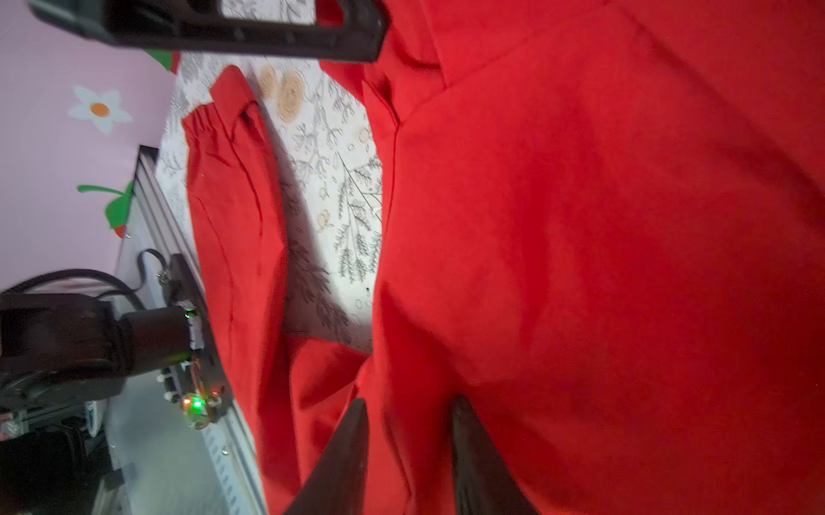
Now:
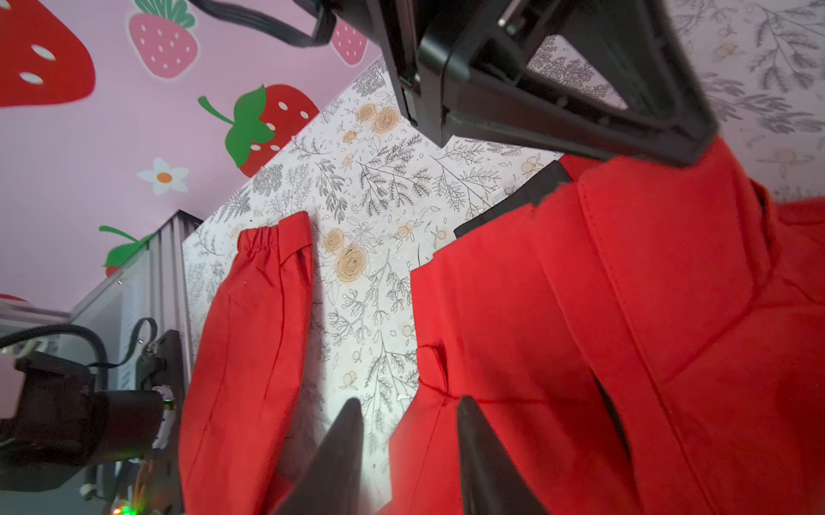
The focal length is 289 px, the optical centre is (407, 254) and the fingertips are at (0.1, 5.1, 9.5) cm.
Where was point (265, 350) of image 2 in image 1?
[250, 234]
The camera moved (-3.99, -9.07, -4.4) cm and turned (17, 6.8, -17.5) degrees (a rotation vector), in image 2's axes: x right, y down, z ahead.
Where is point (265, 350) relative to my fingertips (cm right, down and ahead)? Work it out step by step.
Same point in image 1: (250, 234)
Lens distortion: small
Without the rotation = (250, 234) rotated by (-17, -6.8, 17.5) degrees = (204, 265)
Disparity in y = 265 − 350 = -85 px
Pixels from centre = 265 − 254 = 11 px
Depth = (focal length × move down − pixels from centre × move ahead) ÷ disparity = (289 × (-9.07) − 11 × (-4.4)) ÷ (-85) = (-2621.23 − (-48.4)) ÷ (-85) = -2572.83 ÷ (-85) = 30.3 cm
Right of the camera ≈ -14.8 cm
Down from the camera ≈ 9.3 cm
From the fingertips = (right, down, depth) − fingertips = (-14.8, 9.3, 30.3) − (0.1, 5.1, 9.5) = (-14.9, 4.2, 20.8) cm
Is that point where the fingertips would close? no
